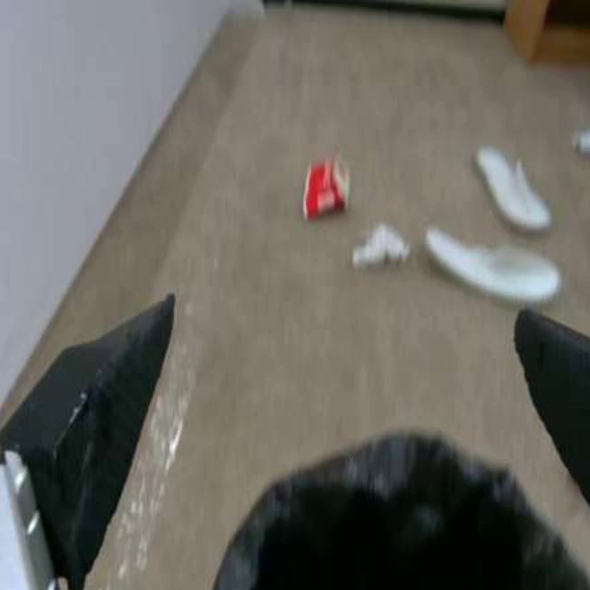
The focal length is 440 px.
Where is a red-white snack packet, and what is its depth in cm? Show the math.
Pixel: (327, 182)
Edge pixels: (305, 189), (349, 189)
Size in the image = 349 - 305 = 44 px
Physical size ≈ 9.8 cm
Depth = focal length × physical size / size in the image = 440 × 9.8 / 44 = 98.0 cm
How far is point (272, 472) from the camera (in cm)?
61.7
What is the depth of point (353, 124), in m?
1.213
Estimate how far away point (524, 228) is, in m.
0.960
